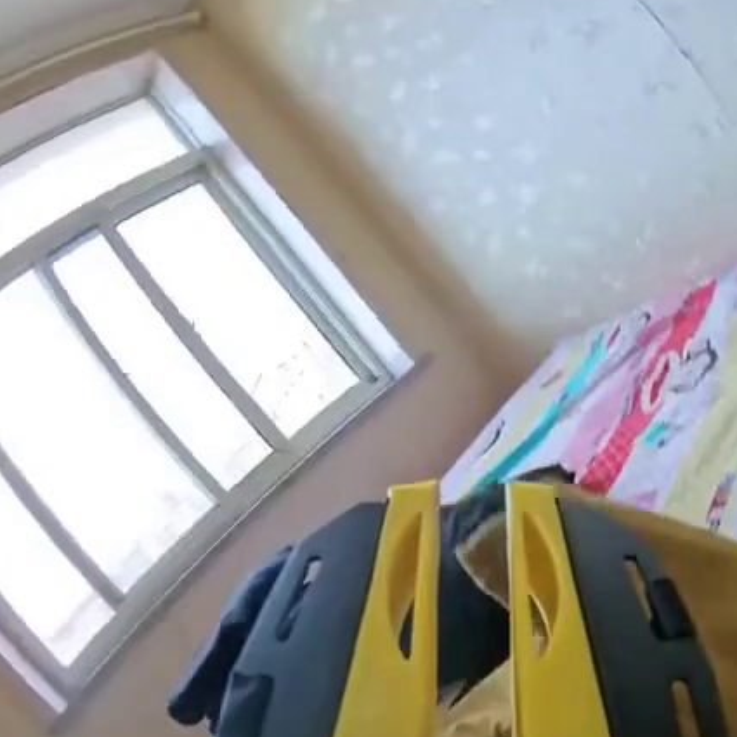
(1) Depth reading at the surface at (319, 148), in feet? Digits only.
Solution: 5.9
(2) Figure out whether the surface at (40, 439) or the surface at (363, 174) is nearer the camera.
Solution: surface at (40, 439)
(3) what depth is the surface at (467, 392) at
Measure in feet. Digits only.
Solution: 5.5
